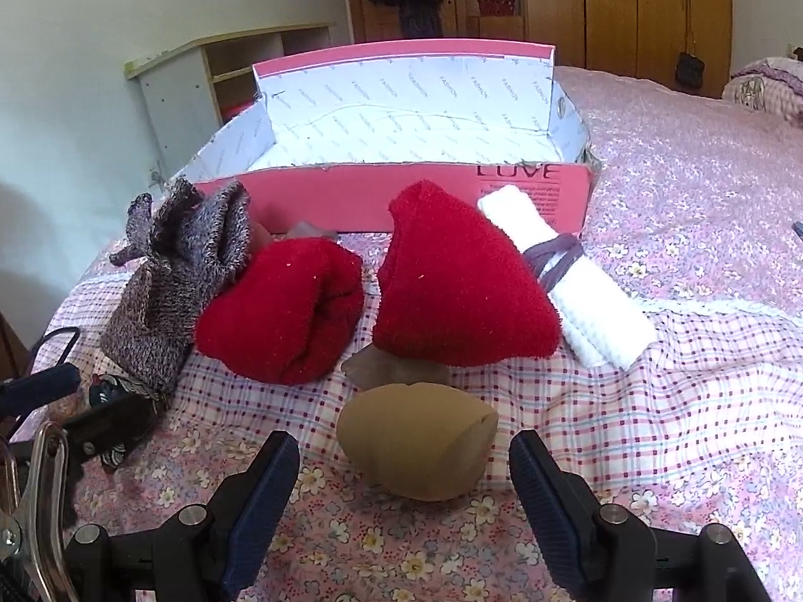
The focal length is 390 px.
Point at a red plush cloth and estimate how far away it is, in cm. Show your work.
Pixel: (463, 300)
Edges: (458, 365), (483, 216)
Apparent size = √((483 - 458)² + (365 - 216)²) = 151 px
True size ≈ 6.2 cm
Distance = focal length · true size / apparent size = 390 · 6.2 / 151 = 16.0 cm
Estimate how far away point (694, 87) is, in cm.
169.4
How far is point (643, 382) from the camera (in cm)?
14.1
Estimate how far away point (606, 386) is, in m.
0.150
